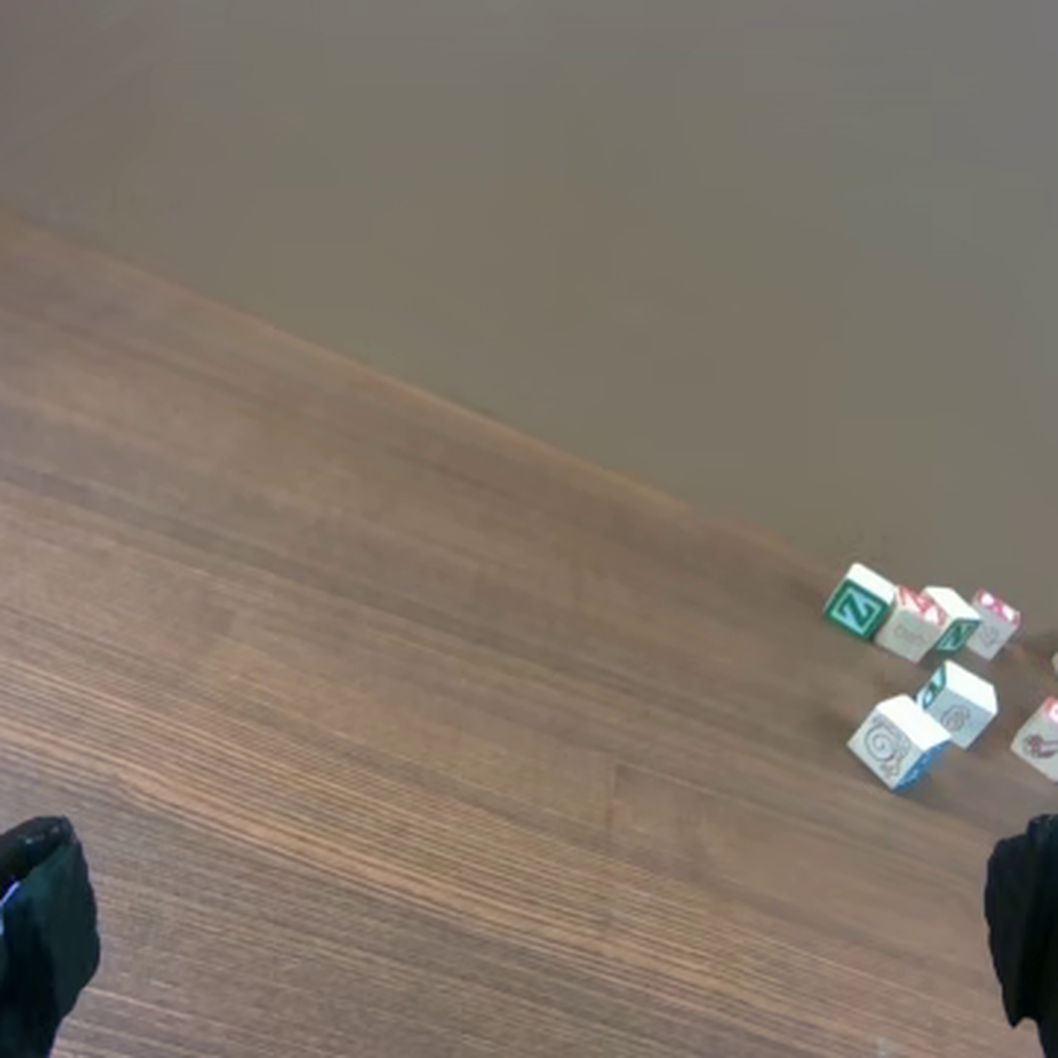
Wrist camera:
Operator: How much is the width of the blue-lettered cube near (x=897, y=739) (centimeters)? Format: JSON
Robot: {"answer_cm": 3.5}
Operator: please estimate depth for the blue-lettered cube near (x=897, y=739)
I need it in centimeters. Format: JSON
Robot: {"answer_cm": 45.3}
